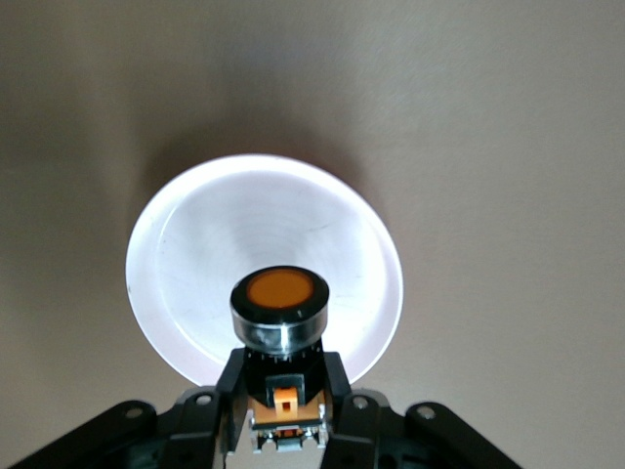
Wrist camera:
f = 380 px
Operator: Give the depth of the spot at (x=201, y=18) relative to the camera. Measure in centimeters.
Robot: 21.5 cm.
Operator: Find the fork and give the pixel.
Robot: Fork not found.
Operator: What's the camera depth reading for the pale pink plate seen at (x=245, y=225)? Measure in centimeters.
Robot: 25.3 cm.
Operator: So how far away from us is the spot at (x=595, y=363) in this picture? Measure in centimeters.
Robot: 28.1 cm.
